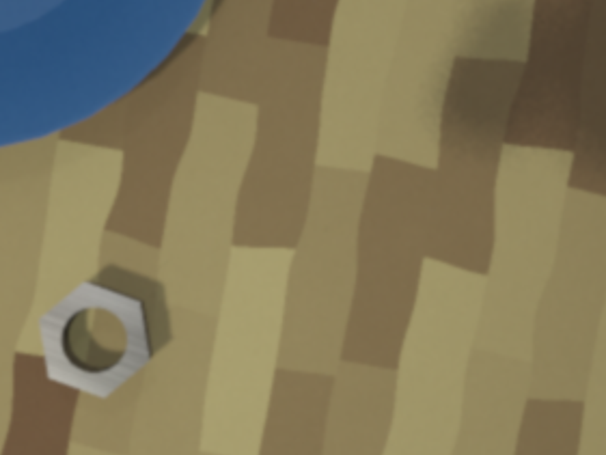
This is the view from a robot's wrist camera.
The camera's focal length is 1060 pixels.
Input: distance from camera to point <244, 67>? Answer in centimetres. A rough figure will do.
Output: 42 cm
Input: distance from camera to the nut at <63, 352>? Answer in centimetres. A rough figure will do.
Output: 39 cm
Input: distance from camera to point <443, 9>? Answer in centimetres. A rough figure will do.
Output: 43 cm
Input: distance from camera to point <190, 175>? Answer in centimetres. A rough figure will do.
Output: 42 cm
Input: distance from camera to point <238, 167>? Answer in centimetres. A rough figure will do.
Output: 42 cm
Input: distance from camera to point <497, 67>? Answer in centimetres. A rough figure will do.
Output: 43 cm
